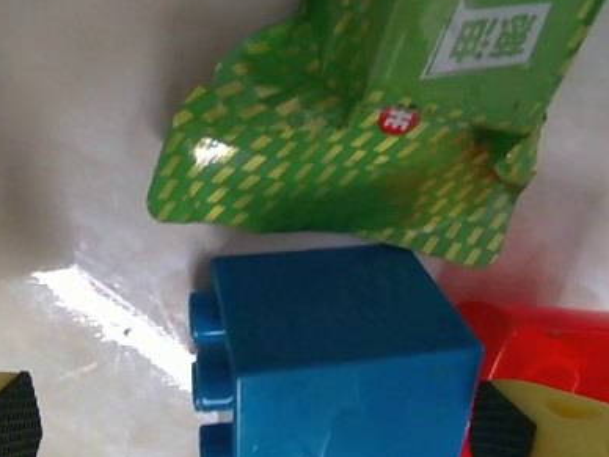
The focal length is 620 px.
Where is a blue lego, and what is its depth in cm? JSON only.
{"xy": [331, 372], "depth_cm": 9.0}
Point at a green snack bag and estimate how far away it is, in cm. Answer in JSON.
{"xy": [433, 35], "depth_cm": 8.2}
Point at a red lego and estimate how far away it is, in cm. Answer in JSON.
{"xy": [559, 365], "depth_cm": 11.0}
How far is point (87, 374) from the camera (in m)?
0.122
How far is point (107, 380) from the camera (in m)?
0.123
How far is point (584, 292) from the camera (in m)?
0.134
